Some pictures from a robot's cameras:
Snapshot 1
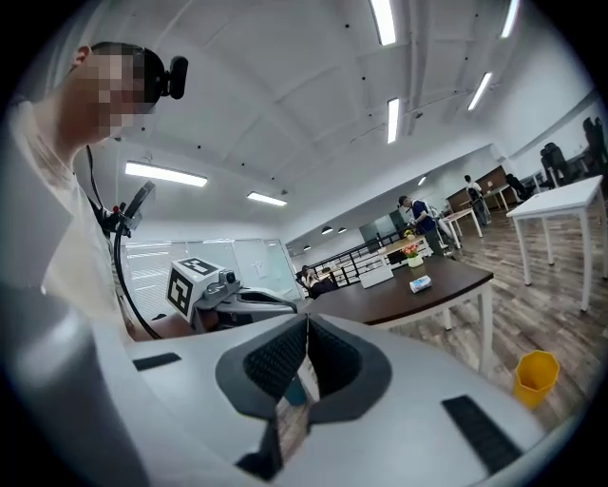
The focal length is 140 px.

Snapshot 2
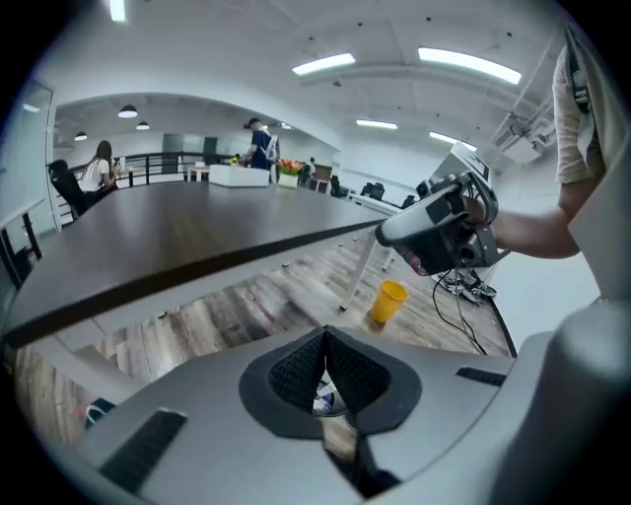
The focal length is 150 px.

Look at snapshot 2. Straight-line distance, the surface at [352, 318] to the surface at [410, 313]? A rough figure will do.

2 ft or so.

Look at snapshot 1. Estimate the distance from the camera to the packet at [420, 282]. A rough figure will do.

About 2 ft.

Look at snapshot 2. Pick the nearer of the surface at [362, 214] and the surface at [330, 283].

The surface at [362, 214], it seems.

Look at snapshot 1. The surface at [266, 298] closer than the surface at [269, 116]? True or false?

true

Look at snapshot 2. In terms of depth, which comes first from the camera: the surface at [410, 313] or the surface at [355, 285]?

The surface at [355, 285].

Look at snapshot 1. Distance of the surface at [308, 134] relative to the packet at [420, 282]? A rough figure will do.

Looks like 12 ft.

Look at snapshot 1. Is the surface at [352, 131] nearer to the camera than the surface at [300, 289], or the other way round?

The surface at [352, 131] is closer to the camera.

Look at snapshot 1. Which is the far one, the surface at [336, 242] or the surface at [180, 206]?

The surface at [336, 242] is more distant.

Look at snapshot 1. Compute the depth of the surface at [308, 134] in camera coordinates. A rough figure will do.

Depth: 9 ft.

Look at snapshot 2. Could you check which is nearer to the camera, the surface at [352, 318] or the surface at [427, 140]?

Closer: the surface at [352, 318]

